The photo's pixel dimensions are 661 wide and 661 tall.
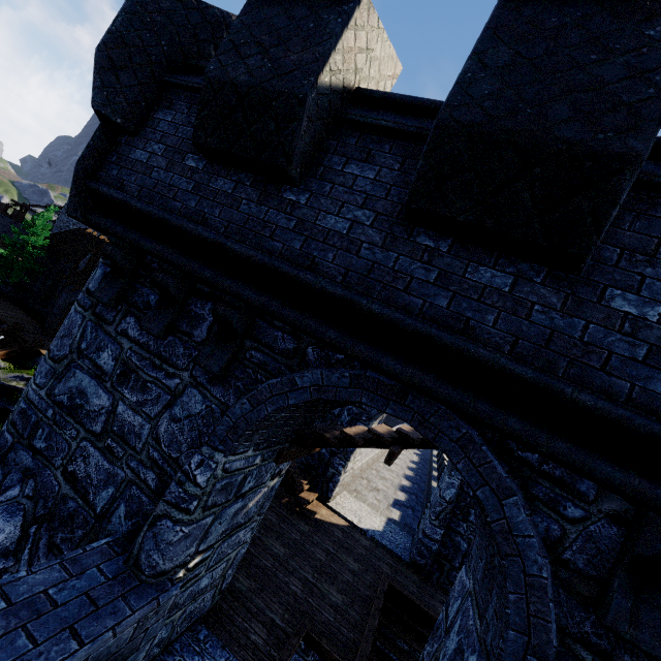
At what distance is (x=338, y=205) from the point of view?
322 centimetres

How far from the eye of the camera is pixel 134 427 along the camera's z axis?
155 inches

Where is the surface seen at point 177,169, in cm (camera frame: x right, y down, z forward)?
(-185, -194, 399)

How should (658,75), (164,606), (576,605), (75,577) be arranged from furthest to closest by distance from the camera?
(164,606)
(75,577)
(576,605)
(658,75)

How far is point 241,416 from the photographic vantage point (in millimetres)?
3467

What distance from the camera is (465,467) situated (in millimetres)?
2760

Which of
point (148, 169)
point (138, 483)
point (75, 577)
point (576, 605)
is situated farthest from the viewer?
point (148, 169)

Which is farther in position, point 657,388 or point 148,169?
point 148,169

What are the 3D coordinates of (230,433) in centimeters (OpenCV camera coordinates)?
(-105, 108, 348)

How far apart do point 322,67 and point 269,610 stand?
25.2ft

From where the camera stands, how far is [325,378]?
10.8 ft

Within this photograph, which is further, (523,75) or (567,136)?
(523,75)

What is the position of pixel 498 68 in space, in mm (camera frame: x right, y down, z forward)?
(1247, -1945, 2455)

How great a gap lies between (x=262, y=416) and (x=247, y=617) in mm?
4218

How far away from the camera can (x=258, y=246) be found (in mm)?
3387

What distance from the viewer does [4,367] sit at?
866 inches

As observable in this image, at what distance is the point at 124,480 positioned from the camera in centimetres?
382

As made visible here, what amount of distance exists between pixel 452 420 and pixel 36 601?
146 inches

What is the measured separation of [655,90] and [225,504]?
205 inches

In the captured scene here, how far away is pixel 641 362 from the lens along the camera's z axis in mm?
2236

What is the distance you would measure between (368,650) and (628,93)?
8104 millimetres

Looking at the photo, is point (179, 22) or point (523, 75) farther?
point (179, 22)

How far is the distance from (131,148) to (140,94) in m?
0.70
